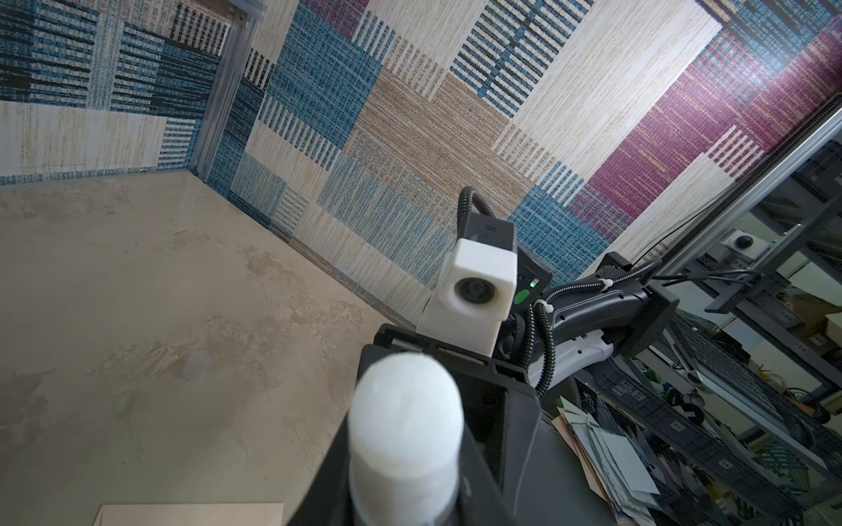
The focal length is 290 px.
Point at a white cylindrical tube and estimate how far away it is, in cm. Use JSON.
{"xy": [404, 415], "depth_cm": 5.5}
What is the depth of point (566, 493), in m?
0.625
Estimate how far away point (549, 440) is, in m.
0.732
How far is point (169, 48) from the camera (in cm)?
55.0
